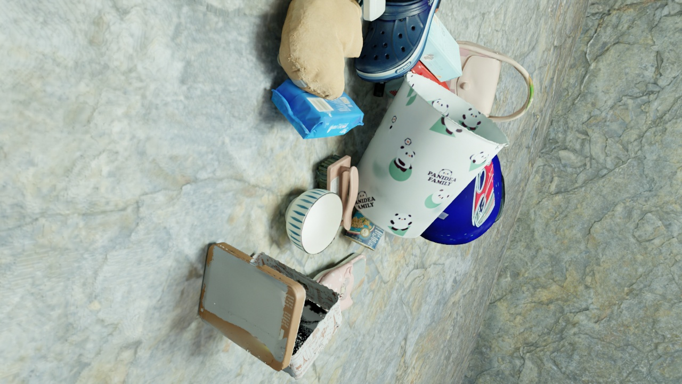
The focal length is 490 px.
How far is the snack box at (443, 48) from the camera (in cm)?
97.7
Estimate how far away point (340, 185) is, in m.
0.894
